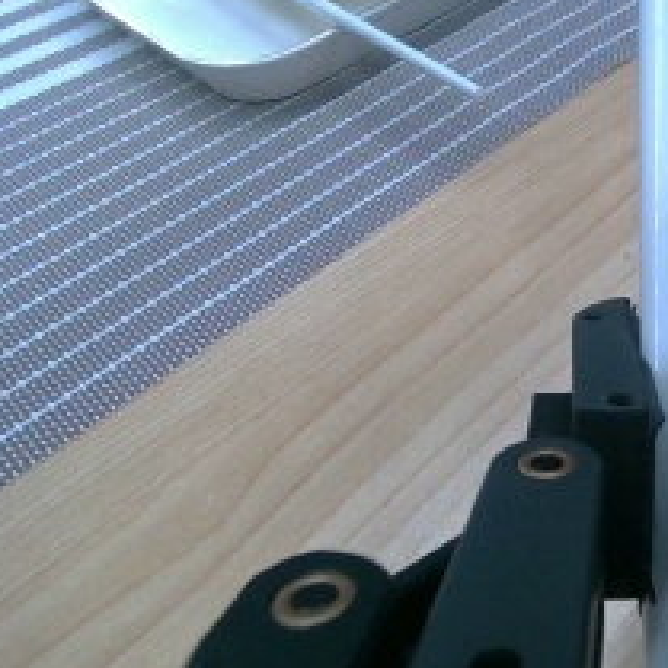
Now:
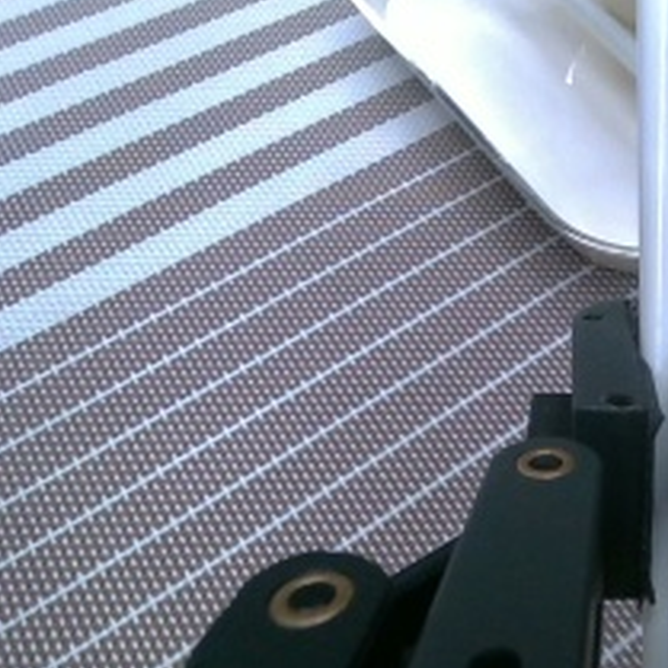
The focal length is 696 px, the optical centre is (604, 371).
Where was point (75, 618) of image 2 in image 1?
out of view
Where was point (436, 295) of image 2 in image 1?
[116, 137]
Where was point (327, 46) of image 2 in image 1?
[47, 21]
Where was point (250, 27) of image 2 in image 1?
out of view
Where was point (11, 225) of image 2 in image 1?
out of view
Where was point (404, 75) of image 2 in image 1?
[106, 28]
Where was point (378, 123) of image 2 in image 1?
[83, 56]
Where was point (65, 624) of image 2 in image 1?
out of view
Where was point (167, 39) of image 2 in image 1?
out of view
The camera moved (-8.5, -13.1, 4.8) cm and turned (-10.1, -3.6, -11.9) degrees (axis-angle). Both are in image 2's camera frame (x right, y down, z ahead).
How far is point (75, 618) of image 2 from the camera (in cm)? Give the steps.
Match in image 1: out of view, so can't triangulate
Depth by eye ≈ 14.0 cm
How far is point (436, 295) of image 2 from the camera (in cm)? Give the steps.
Match in image 1: (116, 137)
Lens distortion: small
Corrected for the turn = (116, 137) rotated by (10.1, 3.6, 11.9) degrees = (211, -96)
Shift in y = -96 − 295 = -391 px
Pixels from centre = -96 − 371 = -467 px
Depth = (focal length × move down − pixels from centre × move ahead) / shift = (696 × (-13.1) − (-467) × 4.8) / (-391) = (-9117.6 − (-2241.6)) / (-391) = -6876 / (-391) = 17.6 cm
